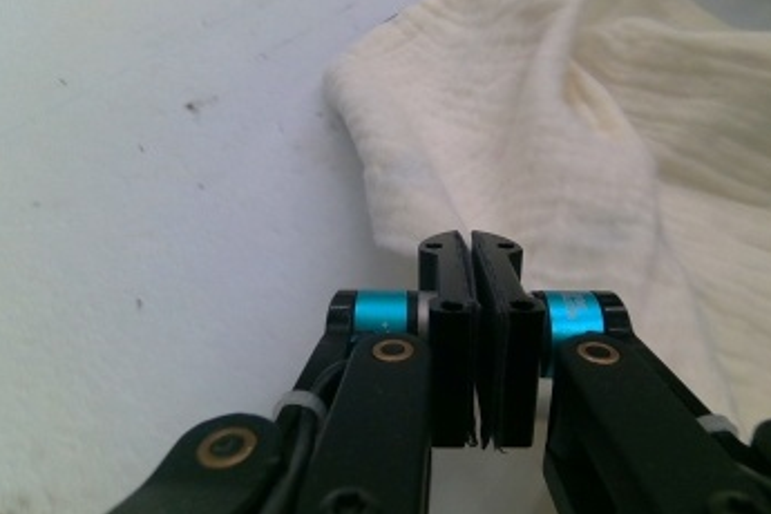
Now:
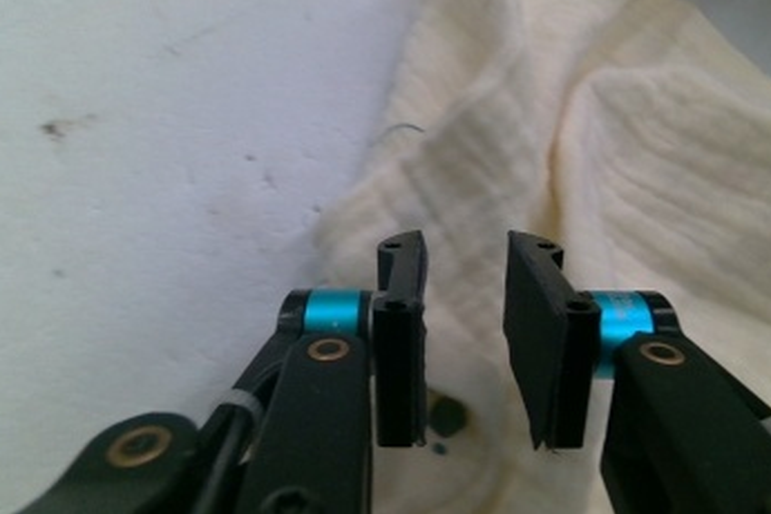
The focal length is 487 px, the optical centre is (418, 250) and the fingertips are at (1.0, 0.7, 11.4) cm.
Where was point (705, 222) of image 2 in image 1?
[661, 123]
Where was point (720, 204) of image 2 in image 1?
[670, 108]
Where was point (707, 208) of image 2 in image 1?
[661, 114]
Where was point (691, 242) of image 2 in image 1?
[652, 140]
